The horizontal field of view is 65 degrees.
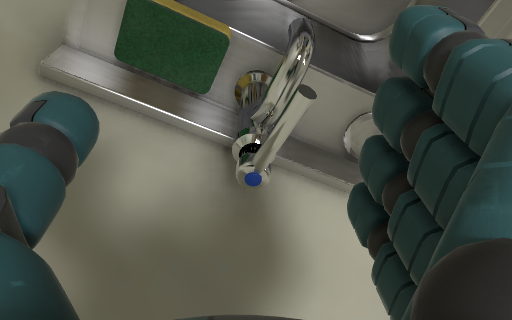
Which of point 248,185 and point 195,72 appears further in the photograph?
point 195,72

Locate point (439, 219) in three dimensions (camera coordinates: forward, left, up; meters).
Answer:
(0.124, -0.057, -0.019)

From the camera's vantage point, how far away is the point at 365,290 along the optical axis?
346 millimetres

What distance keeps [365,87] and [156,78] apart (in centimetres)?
22.3

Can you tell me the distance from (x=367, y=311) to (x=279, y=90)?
19.5 cm

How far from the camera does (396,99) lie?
0.151 meters

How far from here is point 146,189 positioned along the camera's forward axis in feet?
1.058

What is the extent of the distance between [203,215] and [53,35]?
0.882 feet

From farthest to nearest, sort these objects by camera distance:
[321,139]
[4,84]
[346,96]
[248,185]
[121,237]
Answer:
[321,139] → [346,96] → [4,84] → [248,185] → [121,237]

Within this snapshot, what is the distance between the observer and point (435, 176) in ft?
0.409

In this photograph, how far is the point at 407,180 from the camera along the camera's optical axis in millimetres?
156

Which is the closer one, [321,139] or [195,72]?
[195,72]

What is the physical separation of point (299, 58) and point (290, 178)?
0.501 feet

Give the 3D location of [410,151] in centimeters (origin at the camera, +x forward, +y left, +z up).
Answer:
(14.2, -5.5, 0.3)

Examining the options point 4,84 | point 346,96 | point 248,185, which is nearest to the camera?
point 248,185

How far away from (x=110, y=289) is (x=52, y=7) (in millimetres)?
373

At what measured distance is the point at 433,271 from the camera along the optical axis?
57 mm

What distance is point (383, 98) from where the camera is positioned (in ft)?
0.522

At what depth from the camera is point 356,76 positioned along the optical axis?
1.436ft

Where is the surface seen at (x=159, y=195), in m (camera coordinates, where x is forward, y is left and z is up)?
(0.324, 0.078, -0.029)

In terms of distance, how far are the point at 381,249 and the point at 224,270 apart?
158 mm

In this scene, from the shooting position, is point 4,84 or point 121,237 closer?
point 121,237

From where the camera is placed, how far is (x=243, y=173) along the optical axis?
0.308 meters
